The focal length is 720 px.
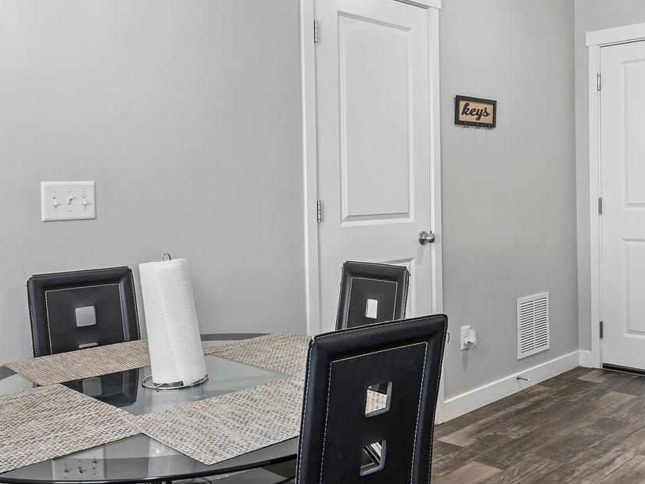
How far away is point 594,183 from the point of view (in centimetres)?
450

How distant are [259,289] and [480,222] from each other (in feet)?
4.95

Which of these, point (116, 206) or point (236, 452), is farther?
point (116, 206)

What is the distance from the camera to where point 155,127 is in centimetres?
257

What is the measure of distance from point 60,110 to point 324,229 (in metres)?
1.20

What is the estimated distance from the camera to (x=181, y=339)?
1677 millimetres

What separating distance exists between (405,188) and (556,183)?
1.44 meters

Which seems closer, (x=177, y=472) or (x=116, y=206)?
(x=177, y=472)

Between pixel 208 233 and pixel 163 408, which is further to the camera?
pixel 208 233

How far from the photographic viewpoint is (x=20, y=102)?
2265 millimetres

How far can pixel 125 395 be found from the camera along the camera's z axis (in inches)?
66.2

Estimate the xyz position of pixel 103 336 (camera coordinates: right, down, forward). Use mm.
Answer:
(-653, 280, 2255)

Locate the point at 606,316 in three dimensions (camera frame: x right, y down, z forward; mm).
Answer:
(1828, 470, 4542)

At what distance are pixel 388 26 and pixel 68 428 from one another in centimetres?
249

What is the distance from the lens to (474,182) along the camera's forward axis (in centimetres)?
385

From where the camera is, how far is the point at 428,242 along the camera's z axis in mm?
3587

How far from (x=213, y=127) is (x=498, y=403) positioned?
226 cm

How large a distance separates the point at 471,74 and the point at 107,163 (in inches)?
83.6

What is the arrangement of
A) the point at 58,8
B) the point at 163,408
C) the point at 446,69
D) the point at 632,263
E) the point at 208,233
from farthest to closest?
the point at 632,263 → the point at 446,69 → the point at 208,233 → the point at 58,8 → the point at 163,408

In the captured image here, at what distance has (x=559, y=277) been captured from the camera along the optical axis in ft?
14.7

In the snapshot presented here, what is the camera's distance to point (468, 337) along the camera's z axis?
380cm

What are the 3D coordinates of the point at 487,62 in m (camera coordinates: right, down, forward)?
(0.92, -0.99, 3.90)

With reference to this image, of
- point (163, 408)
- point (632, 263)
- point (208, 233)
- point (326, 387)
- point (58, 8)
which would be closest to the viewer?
point (326, 387)
